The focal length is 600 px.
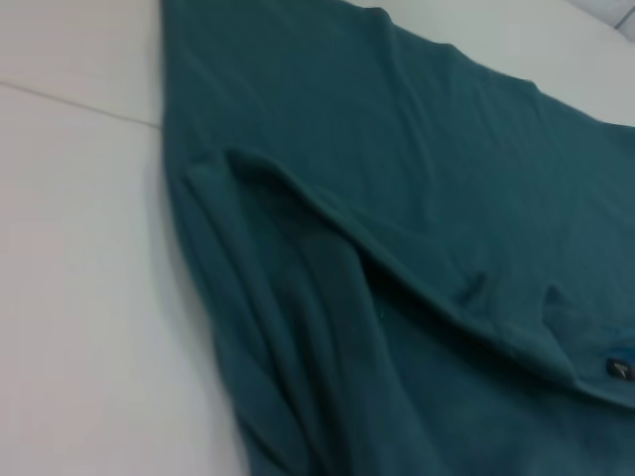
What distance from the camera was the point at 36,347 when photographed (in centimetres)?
19.7

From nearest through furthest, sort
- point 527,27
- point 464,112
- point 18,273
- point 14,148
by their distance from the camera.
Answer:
point 18,273 < point 14,148 < point 464,112 < point 527,27

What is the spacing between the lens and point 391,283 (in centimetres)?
29.9

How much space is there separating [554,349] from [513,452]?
0.08 metres

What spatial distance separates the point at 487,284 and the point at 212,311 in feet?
0.56

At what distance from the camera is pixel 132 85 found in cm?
30.4

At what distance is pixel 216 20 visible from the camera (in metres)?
0.37

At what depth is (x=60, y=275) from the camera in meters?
0.22

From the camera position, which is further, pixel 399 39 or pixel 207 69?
pixel 399 39

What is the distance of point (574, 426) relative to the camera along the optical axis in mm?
304

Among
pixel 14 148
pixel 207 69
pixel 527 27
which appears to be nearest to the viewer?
pixel 14 148

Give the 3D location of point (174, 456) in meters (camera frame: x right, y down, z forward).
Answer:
(-0.044, 0.069, 0.197)

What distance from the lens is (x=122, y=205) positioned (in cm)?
25.2

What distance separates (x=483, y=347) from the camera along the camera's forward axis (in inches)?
11.96

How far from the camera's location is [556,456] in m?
0.28

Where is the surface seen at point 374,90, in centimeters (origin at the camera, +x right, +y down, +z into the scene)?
(4.4, -10.6, 42.3)

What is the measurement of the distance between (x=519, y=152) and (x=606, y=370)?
189 mm

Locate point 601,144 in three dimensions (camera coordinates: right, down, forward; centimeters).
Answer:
(27.7, -9.3, 58.1)

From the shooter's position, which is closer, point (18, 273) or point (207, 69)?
point (18, 273)

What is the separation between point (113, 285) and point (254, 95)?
0.16 m

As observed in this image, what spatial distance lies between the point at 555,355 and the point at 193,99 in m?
0.23

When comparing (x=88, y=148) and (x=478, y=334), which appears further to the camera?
(x=478, y=334)

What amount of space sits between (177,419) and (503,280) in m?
0.21
